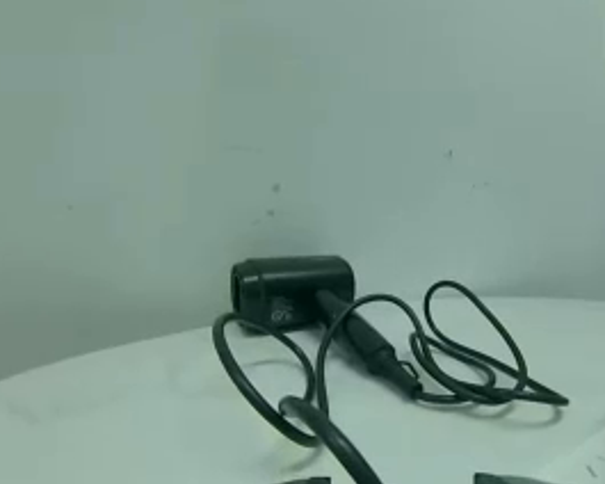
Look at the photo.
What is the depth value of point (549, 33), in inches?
The camera is 19.5 in from point (549, 33).
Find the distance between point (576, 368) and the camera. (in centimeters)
Depth: 23.2 cm.
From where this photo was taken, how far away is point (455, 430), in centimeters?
I'd say 16.9 cm.
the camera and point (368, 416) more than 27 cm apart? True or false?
False.
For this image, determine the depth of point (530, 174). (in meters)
Around 0.518 m.
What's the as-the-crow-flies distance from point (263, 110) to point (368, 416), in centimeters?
I get 32.5 cm.
